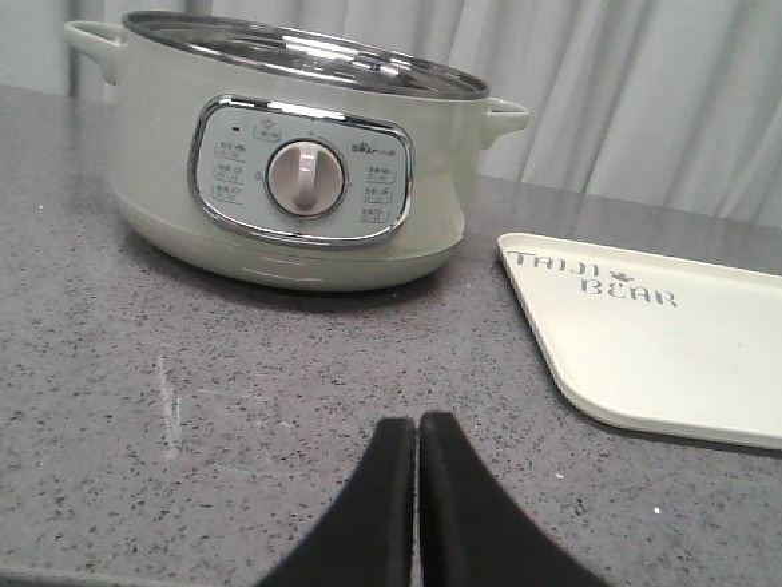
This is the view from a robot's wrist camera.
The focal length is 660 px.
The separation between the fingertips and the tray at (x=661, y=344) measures 363 mm.
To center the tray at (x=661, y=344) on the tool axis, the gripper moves 171 mm to the right and 123 mm down.
